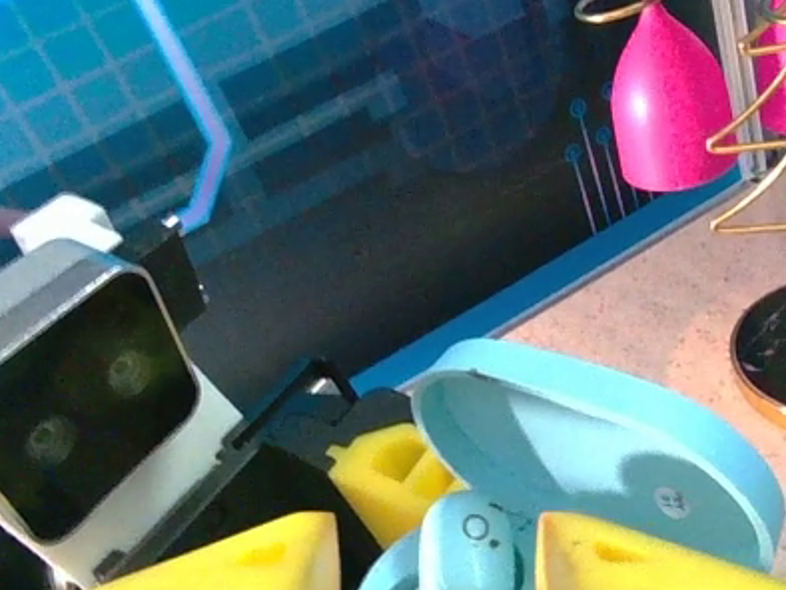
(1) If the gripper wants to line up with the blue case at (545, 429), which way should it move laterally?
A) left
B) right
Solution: B) right
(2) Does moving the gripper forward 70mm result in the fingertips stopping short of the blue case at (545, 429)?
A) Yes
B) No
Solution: B) No
